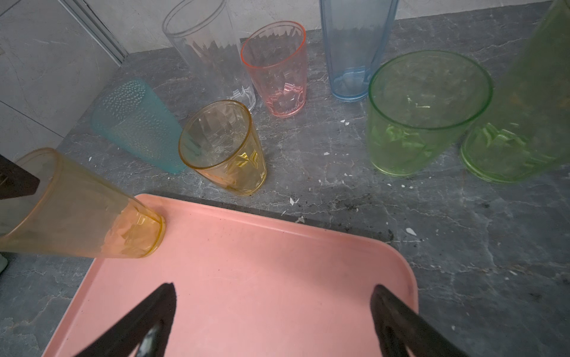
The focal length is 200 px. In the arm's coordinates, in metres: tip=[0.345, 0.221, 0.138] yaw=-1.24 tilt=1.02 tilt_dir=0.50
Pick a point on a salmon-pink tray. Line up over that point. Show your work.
Salmon-pink tray: at (274, 281)
Spot straight below the gripper: (303, 297)
Offset right in the image ≈ -0.030 m
Offset up in the image ≈ 0.015 m
Image right, in the arm's axes = (cos(yaw), sin(yaw)) = (cos(-1.24), sin(-1.24)) = (0.325, -0.946)
Image up, in the arm's axes = (-sin(yaw), cos(yaw)) = (0.946, 0.325)
Move = offset right · image right + offset up · image up = -0.030 · (0.325, -0.946) + 0.015 · (0.946, 0.325) = (0.004, 0.033) m
Goal = tip + move = (0.345, 0.221) + (0.004, 0.033) = (0.349, 0.254) m
Length of the move = √(0.004² + 0.033²) = 0.033 m
Already lined up (within 0.02 m)? 0.033 ≥ 0.02, so no
